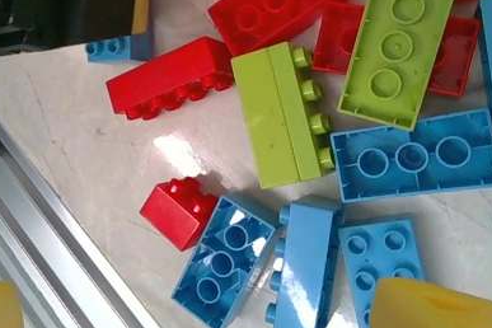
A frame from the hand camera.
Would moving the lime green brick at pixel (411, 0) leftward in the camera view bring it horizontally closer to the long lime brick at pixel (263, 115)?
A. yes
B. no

A.

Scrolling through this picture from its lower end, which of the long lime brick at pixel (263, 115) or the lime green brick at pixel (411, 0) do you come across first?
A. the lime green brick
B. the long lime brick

B.

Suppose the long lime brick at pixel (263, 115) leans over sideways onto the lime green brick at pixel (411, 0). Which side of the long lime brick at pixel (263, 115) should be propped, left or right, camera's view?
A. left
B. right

B.

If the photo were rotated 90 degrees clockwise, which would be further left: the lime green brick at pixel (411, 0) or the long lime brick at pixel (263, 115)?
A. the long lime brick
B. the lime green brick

A.

